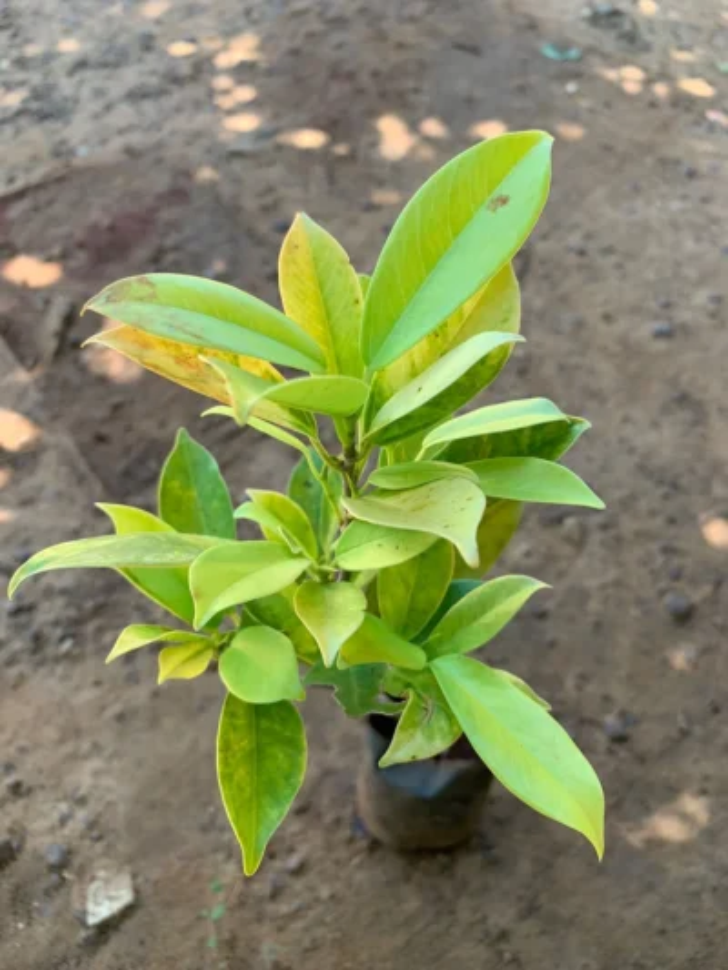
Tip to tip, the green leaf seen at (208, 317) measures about 10 centimeters.
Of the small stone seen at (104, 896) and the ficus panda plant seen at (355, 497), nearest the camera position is the ficus panda plant.
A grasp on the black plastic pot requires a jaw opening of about 8 centimeters.
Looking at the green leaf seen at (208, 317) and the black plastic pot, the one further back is the black plastic pot.
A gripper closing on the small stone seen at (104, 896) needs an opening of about 3 centimeters.
